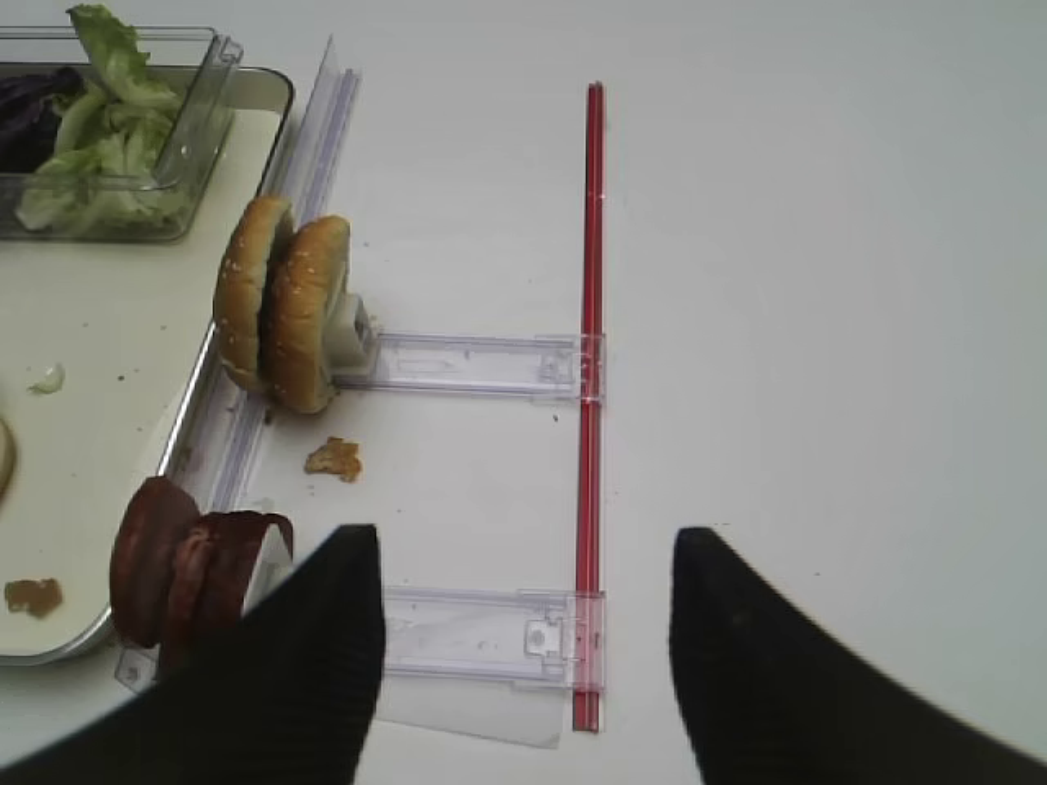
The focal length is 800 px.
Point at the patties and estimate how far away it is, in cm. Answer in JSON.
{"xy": [182, 563], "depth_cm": 28.3}
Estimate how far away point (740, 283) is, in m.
0.433
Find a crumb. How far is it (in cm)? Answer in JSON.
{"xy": [332, 458], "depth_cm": 37.2}
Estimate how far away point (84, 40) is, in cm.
44.7
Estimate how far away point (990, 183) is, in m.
0.476
